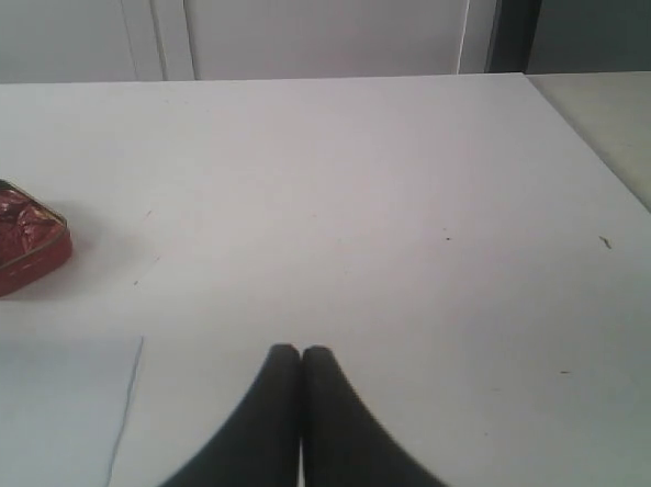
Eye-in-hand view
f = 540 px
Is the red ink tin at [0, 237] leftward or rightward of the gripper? It's left for the red ink tin at [0, 237].
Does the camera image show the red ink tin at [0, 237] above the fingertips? Yes.
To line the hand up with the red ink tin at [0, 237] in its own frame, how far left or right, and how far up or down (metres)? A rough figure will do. Move the gripper 0.22 metres left and 0.07 metres down.
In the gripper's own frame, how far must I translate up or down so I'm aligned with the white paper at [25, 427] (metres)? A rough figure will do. The up/down move of the end effector in its own frame that lines it up with the white paper at [25, 427] is 0.13 metres down.
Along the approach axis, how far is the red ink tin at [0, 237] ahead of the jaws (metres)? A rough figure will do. 0.29 metres or so.
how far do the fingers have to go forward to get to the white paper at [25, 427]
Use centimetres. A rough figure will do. 14 centimetres ahead.
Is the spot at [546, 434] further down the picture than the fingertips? Yes.
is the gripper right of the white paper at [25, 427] Yes.
